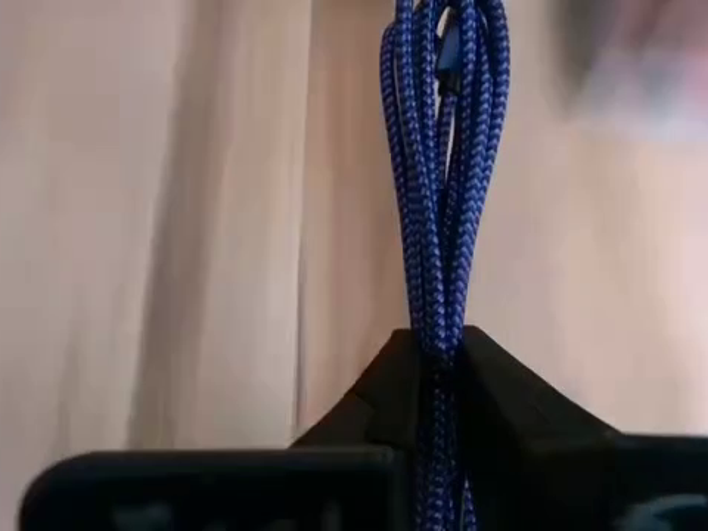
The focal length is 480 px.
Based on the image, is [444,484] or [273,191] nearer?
[444,484]

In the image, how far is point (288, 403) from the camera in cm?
13.4

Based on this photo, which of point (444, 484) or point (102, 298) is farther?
point (102, 298)

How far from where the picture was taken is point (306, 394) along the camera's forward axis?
5.31 inches

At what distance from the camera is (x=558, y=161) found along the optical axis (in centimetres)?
16.4

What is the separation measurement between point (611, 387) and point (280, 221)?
0.114 metres

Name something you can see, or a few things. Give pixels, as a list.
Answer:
- purple cable (441, 176)

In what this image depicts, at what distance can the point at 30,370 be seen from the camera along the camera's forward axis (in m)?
0.133

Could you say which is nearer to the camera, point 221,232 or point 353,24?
point 221,232

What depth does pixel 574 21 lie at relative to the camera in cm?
18.2

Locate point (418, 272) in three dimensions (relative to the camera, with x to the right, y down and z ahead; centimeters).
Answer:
(1.3, 0.1, 9.5)

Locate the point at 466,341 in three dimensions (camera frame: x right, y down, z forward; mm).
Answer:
(23, 15, 94)

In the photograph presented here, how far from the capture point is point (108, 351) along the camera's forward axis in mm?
135

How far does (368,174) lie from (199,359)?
0.076 metres

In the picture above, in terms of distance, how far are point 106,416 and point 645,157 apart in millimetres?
193

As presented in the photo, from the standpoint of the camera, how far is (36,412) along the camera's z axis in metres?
0.129

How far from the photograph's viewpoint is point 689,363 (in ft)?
0.475

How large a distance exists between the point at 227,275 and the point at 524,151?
4.25 inches
